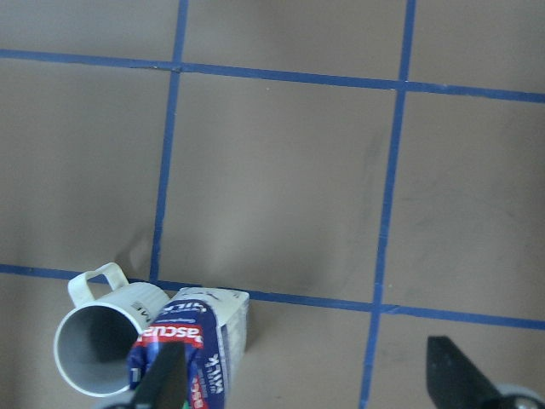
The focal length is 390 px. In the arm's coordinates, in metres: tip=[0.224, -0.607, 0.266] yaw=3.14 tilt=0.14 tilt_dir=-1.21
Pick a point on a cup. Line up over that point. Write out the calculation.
Cup: pixel (95, 336)
Spot straight below the gripper: (298, 266)
Error right in the image: about -0.202 m
Error up in the image: about -0.061 m
Image right, in the arm's axes = (cos(yaw), sin(yaw)) = (cos(3.14), sin(3.14)) = (-1.000, 0.002)
Image up, in the arm's axes = (-sin(yaw), cos(yaw)) = (-0.002, -1.000)
Move = error right * image right + error up * image up = -0.202 * (-1.000, 0.002) + (-0.061) * (-0.002, -1.000) = (0.202, 0.061) m
Target = tip + move = (0.224, -0.607) + (0.202, 0.061) = (0.426, -0.546) m
Length of the move = sqrt(0.202^2 + 0.061^2) = 0.211 m
Lined up before moving (within 0.02 m)? 0.211 >= 0.02, so no
